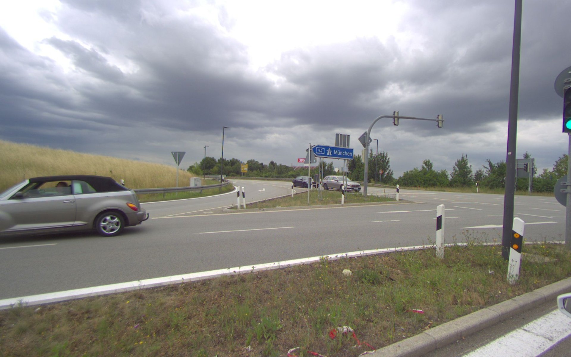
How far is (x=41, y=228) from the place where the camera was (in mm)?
6698

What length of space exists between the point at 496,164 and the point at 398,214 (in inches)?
1542

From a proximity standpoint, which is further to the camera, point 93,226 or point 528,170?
point 528,170

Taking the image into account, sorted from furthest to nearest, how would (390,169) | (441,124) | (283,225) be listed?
(390,169) > (441,124) > (283,225)

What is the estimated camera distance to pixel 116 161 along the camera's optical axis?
99.4 ft

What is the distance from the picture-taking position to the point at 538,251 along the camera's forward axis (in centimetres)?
581

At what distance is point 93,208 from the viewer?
7.20m

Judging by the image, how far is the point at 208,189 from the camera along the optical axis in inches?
957

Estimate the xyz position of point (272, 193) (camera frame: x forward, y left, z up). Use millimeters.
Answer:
(21829, 1135, -933)

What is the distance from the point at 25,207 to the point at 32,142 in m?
40.0

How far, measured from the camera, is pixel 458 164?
43331 mm

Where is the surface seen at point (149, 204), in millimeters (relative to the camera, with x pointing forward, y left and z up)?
(7790, 3680, -618)

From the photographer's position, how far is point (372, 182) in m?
44.2

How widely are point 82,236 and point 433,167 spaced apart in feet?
157

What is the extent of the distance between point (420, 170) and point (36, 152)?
4725 cm

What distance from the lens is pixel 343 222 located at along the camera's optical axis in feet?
31.8

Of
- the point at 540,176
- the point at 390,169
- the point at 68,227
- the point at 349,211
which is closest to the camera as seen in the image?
the point at 68,227

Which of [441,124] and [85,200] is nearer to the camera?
[85,200]

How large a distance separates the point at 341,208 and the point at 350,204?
1.74 metres

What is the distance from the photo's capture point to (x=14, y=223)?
6.56 meters

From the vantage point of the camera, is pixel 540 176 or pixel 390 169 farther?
pixel 390 169

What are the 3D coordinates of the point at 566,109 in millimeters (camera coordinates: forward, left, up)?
(6101, -5813, 1427)

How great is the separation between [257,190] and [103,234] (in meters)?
17.9
